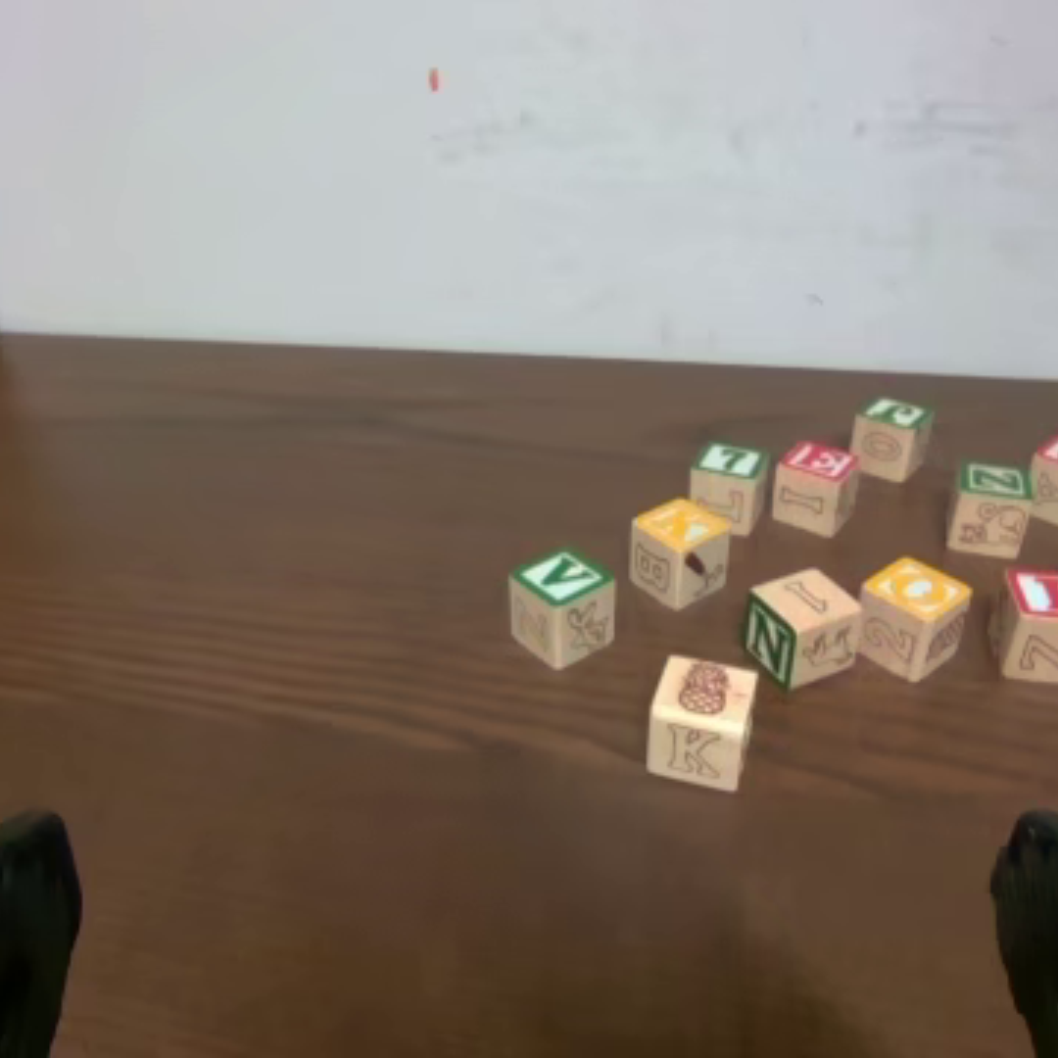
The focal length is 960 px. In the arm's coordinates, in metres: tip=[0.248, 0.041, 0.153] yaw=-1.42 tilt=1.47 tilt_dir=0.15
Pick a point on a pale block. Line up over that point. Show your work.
Pale block: at (803, 615)
Going straight down, the gripper lands: below the image
Error right in the image ≈ 0.098 m
Error up in the image ≈ 0.211 m
Image right, in the arm's axes = (cos(yaw), sin(yaw)) = (cos(-1.42), sin(-1.42)) = (0.150, -0.989)
Image up, in the arm's axes = (-sin(yaw), cos(yaw)) = (0.989, 0.150)
Move = error right * image right + error up * image up = 0.098 * (0.150, -0.989) + 0.211 * (0.989, 0.150) = (0.223, -0.065) m
Target = tip + move = (0.248, 0.041) + (0.223, -0.065) = (0.471, -0.024) m
Length of the move = sqrt(0.223^2 + (-0.065)^2) = 0.232 m
Lined up before the move (within 0.02 m)? 0.232 >= 0.02, so no
